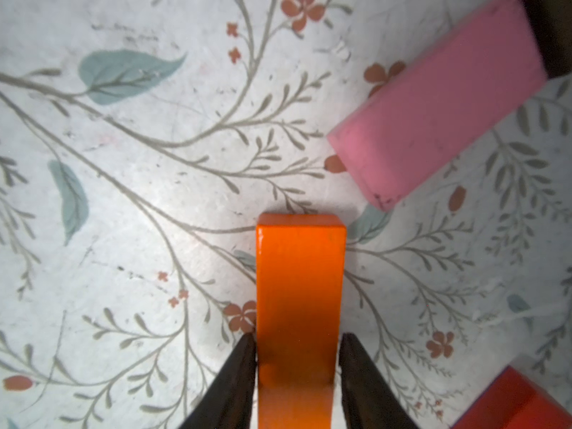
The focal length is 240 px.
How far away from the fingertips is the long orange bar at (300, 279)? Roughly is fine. Approx. 0.03m
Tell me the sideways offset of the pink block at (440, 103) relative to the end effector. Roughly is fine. Right: 0.04m
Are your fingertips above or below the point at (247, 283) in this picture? Below
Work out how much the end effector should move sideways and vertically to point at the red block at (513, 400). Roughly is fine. Right: 0.09m, down: 0.03m
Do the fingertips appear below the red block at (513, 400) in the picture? No
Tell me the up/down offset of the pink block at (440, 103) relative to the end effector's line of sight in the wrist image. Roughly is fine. Up: 0.08m
